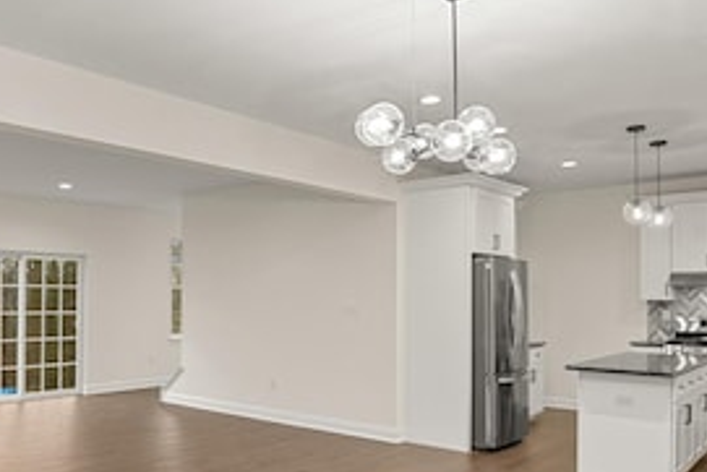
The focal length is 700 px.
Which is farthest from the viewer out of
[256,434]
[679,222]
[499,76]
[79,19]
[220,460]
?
[679,222]

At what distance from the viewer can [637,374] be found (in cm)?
525

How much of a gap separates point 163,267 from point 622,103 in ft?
23.8

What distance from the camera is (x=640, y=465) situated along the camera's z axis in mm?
5279

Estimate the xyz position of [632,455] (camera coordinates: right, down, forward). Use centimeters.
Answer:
(196, 160, 532)

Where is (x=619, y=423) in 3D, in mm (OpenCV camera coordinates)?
(1897, 1398, 5400)

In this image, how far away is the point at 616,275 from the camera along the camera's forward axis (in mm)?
8968

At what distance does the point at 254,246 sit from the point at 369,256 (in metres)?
1.59

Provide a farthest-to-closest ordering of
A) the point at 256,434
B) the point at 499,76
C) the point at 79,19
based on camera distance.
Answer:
the point at 256,434 → the point at 499,76 → the point at 79,19

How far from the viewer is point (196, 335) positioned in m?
8.49

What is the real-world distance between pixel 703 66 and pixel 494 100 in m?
1.23

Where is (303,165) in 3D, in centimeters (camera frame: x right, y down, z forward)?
(-46, -58, 595)

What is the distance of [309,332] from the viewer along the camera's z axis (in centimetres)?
754

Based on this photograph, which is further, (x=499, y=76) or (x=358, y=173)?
(x=358, y=173)

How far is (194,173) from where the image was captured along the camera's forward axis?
292 inches

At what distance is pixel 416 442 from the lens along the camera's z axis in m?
6.81

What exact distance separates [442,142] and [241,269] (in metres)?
5.43

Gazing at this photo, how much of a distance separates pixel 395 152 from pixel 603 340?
21.9 feet

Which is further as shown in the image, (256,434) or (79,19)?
(256,434)

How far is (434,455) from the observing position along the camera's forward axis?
249 inches

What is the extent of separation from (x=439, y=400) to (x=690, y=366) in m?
2.09

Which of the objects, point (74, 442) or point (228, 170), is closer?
point (228, 170)

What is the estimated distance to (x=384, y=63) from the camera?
14.2 ft
